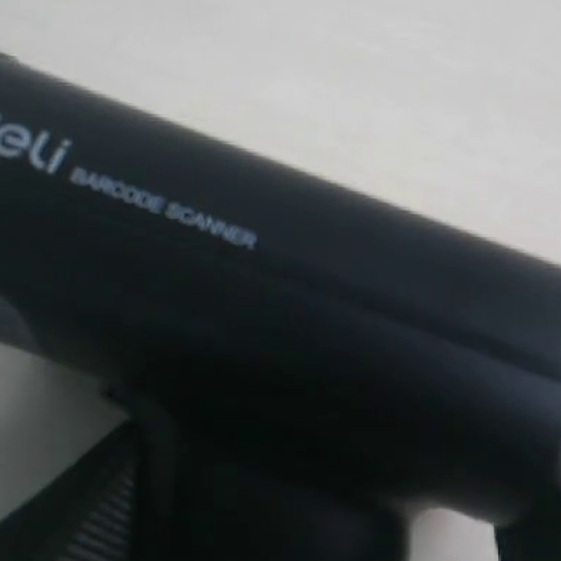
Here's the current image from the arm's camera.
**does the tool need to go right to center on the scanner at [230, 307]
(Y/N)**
N

